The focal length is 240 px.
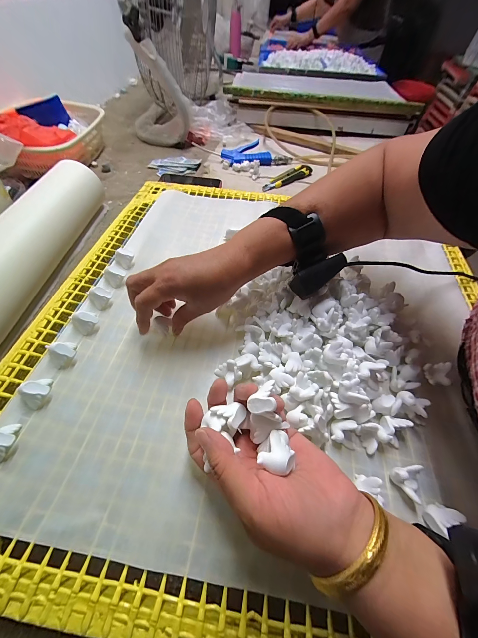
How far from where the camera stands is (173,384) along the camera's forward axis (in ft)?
0.918

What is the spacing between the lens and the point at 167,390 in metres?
0.275

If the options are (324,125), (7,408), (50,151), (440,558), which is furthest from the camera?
(324,125)

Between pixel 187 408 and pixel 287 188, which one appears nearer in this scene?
pixel 187 408

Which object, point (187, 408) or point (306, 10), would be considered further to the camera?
point (306, 10)

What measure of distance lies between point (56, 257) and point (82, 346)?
1.125ft

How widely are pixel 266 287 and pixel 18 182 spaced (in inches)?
24.65

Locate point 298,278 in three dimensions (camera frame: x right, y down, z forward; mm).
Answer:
(70, -48, 283)

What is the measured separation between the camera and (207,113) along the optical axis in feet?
2.486

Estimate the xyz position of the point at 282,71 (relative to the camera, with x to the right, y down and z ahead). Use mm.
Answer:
(185, -1043, 1008)

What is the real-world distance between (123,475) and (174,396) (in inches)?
3.25

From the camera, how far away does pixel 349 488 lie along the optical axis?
0.566 feet

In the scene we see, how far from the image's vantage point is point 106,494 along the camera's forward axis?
8.46 inches

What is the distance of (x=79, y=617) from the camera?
171mm

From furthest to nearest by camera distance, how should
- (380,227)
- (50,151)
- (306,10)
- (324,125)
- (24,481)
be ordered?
(306,10) → (324,125) → (50,151) → (380,227) → (24,481)

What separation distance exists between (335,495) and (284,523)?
46 millimetres

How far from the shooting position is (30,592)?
177mm

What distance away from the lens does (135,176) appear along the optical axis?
0.641 metres

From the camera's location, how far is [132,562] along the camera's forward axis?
0.187 metres

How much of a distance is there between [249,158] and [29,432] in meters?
0.777

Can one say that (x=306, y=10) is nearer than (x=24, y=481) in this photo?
No

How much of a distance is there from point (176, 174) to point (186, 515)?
72.2 centimetres

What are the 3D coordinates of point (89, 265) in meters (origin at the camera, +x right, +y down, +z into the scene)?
(-0.233, -0.082, 0.371)
